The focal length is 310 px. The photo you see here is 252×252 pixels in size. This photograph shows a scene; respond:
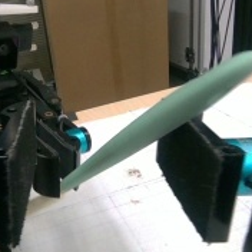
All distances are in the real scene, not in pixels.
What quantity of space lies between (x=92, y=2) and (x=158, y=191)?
1.635 metres

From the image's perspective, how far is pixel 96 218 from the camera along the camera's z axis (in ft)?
1.148

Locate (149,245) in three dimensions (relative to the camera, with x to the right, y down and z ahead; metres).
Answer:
(0.021, 0.116, 0.317)

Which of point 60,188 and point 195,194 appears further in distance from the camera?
point 60,188

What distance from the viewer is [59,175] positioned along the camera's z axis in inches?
5.73

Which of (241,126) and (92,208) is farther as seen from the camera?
(241,126)

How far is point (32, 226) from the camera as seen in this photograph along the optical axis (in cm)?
34.0

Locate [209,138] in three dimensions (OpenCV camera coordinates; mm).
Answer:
(20, 3, 82)

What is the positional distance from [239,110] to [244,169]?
512mm

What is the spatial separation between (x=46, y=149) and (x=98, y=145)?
34.2 cm

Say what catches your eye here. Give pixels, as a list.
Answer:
- strip (163, 121)

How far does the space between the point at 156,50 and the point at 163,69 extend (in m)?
0.143

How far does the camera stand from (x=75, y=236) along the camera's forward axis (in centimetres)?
32.7

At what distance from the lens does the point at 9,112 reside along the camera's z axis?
0.687 ft

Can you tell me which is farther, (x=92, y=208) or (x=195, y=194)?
(x=92, y=208)

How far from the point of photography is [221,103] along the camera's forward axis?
0.593m

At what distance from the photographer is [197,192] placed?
8.5 cm

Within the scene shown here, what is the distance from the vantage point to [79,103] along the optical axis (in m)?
2.034
